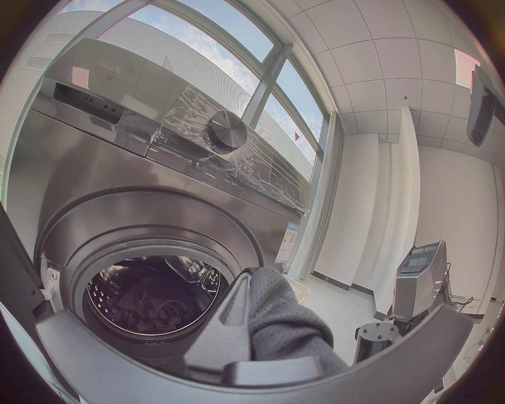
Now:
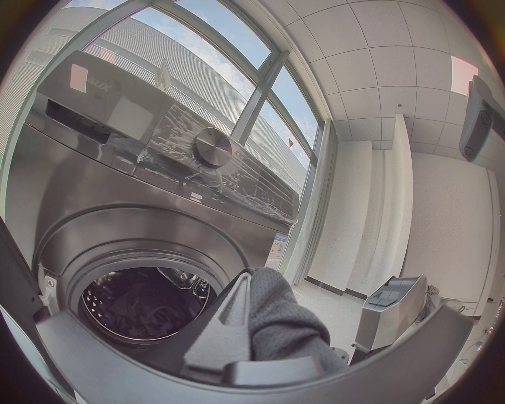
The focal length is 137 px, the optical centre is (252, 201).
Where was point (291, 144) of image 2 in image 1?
[297, 138]
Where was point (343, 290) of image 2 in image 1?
[349, 285]
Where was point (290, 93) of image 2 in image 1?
[295, 86]
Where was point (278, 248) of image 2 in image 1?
[290, 237]
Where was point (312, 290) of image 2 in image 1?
[319, 285]
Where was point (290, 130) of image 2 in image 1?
[296, 123]
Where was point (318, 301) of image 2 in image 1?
[325, 296]
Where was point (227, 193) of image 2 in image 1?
[242, 177]
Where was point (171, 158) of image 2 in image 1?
[186, 139]
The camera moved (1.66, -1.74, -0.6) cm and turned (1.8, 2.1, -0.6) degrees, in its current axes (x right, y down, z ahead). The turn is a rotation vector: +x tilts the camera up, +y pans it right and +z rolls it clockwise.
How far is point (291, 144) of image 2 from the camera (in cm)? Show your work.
Match in image 1: (297, 138)
Lens distortion: too large to triangulate
Depth ≈ 166.7 cm
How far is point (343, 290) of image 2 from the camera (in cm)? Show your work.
Match in image 1: (349, 285)
Lens distortion: too large to triangulate
Depth ≈ 168.1 cm
